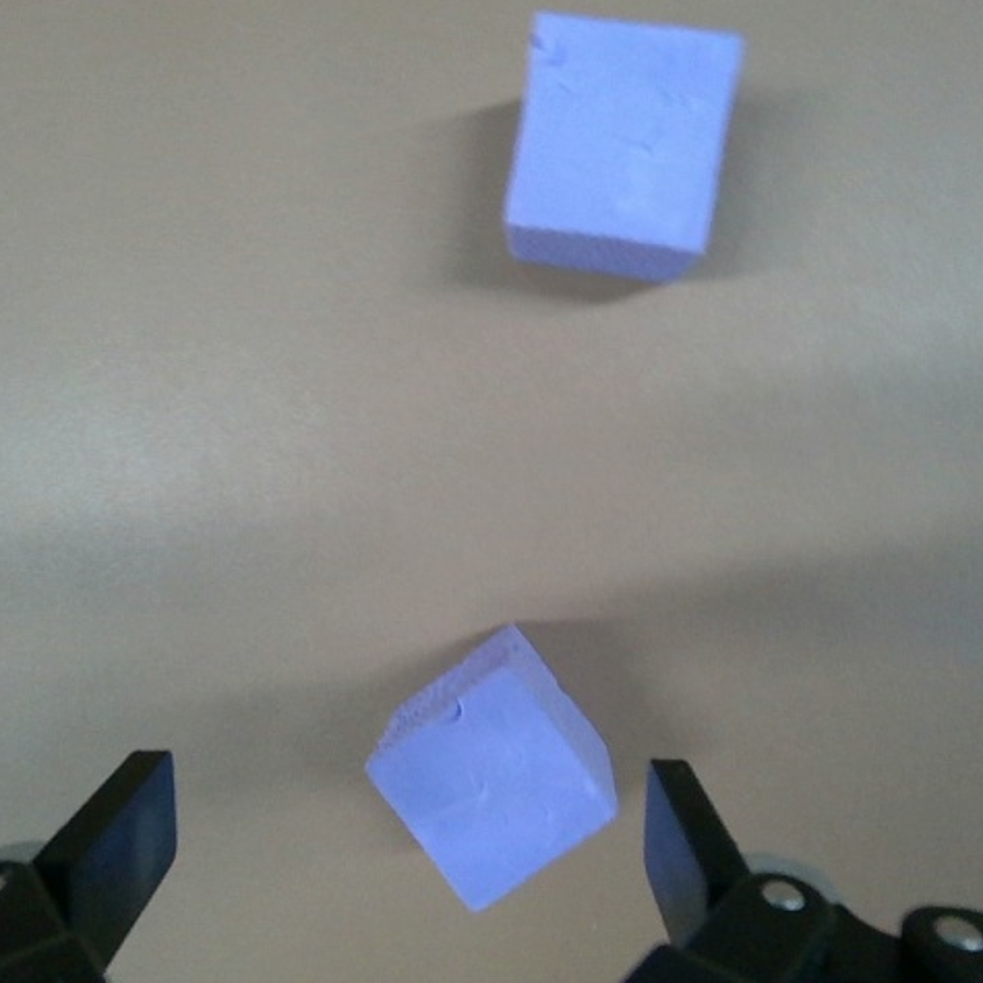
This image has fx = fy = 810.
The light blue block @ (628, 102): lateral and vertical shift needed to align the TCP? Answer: 5.8 cm right, then 16.9 cm up.
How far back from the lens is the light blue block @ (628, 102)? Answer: 23.1 cm.
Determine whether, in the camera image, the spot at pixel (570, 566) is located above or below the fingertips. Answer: Above.
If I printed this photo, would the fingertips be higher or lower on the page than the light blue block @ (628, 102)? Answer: Lower.
